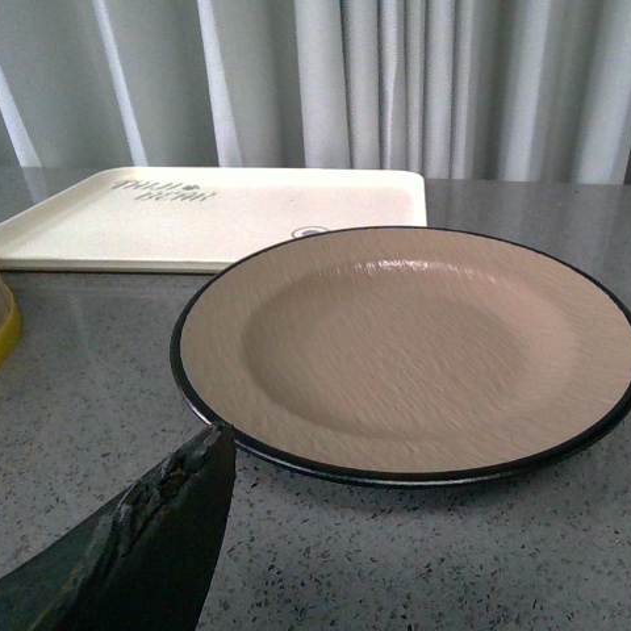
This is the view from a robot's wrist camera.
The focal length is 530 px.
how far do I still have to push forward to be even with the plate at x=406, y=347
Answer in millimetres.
171 mm forward.

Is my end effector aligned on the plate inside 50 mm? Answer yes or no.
No.

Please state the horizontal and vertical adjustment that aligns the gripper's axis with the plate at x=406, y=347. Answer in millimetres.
1 mm left, 89 mm down.

